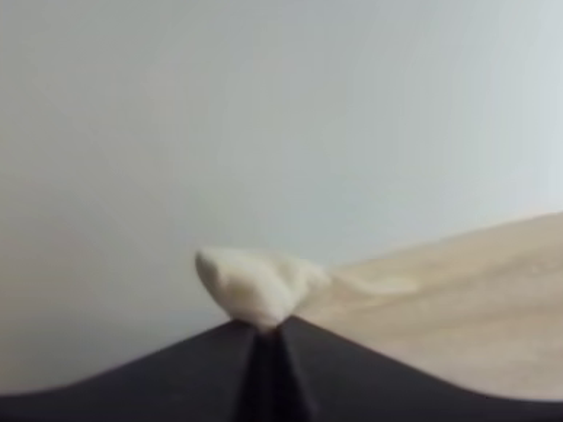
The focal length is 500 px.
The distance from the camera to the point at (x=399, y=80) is 290 mm.
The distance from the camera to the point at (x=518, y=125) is 335 mm.
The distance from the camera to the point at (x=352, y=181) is 287 mm.
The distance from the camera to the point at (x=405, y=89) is 292 mm.
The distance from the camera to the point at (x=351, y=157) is 285 mm.
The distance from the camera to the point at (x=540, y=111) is 344 mm.
